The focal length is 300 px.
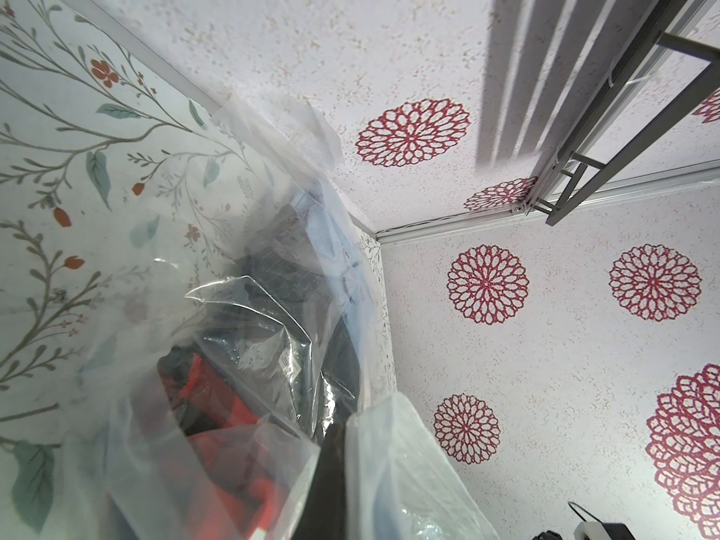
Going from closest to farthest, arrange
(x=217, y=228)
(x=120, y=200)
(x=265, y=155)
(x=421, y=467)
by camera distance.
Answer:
(x=421, y=467) < (x=120, y=200) < (x=217, y=228) < (x=265, y=155)

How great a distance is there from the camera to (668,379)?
0.694 meters

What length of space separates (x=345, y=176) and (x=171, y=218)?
0.352 metres

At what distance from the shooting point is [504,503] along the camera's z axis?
796 mm

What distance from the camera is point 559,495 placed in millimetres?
754

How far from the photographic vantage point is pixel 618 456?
717 millimetres

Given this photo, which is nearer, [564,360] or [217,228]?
[217,228]

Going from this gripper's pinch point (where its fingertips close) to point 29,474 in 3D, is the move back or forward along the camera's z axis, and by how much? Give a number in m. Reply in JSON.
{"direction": "forward", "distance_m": 0.034}

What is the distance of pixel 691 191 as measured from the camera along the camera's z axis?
69.7 centimetres

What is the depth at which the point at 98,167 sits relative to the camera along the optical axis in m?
0.174

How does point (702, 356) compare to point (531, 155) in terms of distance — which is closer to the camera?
point (531, 155)

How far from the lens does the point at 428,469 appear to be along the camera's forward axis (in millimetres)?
77

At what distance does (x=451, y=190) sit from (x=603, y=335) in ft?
1.656

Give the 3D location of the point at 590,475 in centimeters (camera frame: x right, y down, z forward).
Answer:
(54.8, 45.8, 73.4)

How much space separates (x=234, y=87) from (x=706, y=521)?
1.143 metres

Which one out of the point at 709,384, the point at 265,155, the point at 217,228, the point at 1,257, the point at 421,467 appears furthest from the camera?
the point at 709,384

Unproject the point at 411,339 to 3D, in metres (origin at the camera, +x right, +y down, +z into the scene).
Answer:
(0.149, 0.194, 0.907)

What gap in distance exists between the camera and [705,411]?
67.0 cm

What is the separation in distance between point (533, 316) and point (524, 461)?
1.137ft

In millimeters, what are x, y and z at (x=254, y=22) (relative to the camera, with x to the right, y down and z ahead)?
(-85, -185, 237)

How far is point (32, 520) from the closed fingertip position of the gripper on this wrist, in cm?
15.4

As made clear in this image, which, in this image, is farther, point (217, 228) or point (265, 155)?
point (265, 155)

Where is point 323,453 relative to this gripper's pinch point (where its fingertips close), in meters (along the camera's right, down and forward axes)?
(-0.007, -0.005, -0.017)

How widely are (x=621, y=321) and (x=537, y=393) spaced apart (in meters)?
0.250

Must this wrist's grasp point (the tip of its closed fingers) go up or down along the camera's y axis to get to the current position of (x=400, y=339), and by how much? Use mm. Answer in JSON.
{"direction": "down", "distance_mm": 149}

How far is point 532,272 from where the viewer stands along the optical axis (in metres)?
0.802

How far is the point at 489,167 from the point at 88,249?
604mm
